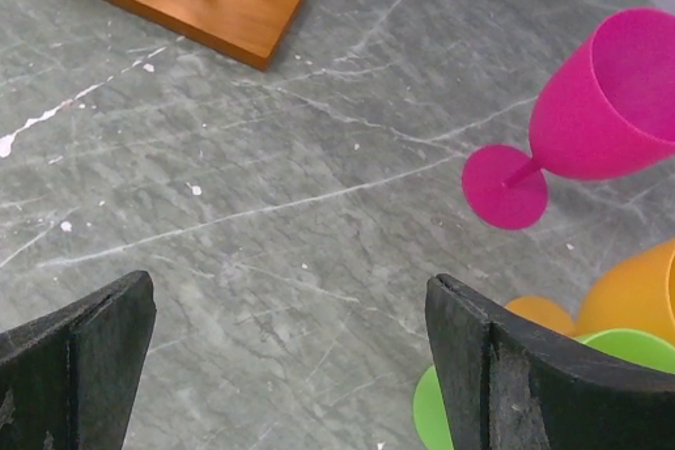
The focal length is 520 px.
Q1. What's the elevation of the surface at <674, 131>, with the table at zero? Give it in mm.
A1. About 134 millimeters

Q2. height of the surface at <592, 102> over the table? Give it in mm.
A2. About 157 millimeters

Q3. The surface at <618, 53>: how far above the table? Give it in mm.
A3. About 138 millimeters

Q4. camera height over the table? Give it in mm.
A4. About 367 millimeters

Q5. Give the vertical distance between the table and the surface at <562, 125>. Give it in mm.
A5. About 128 millimeters

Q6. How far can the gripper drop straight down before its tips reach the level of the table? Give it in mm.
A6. About 221 millimeters

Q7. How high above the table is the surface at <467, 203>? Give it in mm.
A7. About 0 millimeters

